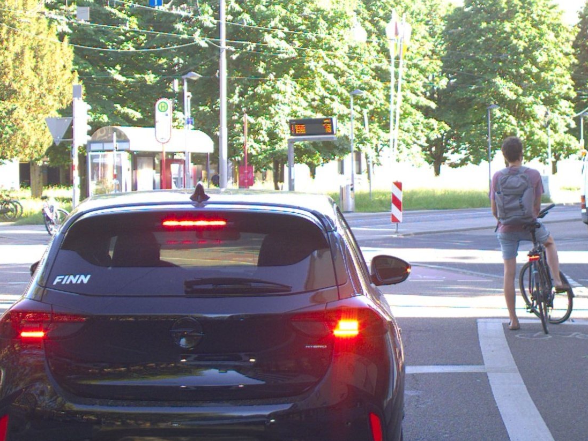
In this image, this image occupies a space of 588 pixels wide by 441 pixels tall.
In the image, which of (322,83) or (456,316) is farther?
(322,83)

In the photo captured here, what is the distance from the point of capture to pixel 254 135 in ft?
248

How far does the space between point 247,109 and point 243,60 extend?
9.67 m

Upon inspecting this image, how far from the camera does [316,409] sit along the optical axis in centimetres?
694

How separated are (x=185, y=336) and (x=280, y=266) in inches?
18.4

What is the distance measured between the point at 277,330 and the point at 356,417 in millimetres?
454

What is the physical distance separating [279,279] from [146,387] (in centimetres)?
65

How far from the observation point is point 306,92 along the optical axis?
249 feet

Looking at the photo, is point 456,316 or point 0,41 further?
point 0,41

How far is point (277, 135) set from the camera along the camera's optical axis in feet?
250

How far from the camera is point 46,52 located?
6273 centimetres

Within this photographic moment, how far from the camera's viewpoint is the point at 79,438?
22.9 ft

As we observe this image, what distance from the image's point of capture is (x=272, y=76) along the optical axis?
256 feet

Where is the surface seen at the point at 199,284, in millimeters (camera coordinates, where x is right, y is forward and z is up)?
(-363, 7042, -245)

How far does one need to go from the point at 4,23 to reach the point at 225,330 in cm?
5790

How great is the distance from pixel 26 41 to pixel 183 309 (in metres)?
56.4

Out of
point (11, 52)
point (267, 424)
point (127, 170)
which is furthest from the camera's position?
point (11, 52)

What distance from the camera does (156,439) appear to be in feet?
22.7

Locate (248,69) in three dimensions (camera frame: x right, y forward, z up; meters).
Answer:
(-1.85, 75.30, 6.15)

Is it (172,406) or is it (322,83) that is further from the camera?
(322,83)

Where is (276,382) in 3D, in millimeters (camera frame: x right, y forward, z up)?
(-64, 6938, -608)

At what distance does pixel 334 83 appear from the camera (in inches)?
3048

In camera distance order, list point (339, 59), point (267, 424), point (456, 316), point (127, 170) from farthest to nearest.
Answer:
point (339, 59), point (127, 170), point (456, 316), point (267, 424)
